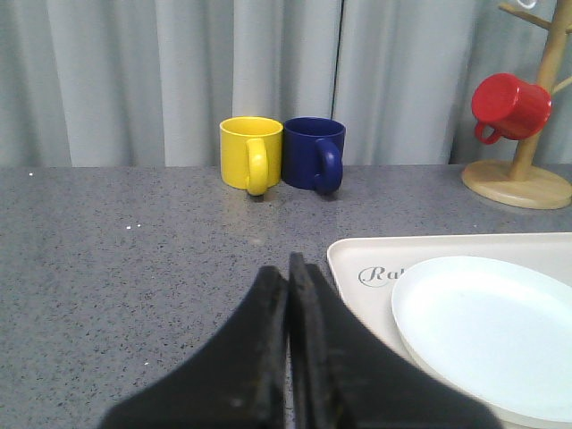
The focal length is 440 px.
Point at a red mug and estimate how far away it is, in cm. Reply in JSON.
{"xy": [509, 105], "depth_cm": 53.3}
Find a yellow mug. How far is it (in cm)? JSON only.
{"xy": [251, 138], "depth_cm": 57.5}
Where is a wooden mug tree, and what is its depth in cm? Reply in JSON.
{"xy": [517, 183], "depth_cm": 63.4}
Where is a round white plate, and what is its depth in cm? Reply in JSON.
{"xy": [483, 322], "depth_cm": 38.6}
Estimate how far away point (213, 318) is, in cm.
37.8
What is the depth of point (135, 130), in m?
0.677
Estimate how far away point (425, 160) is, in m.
0.719
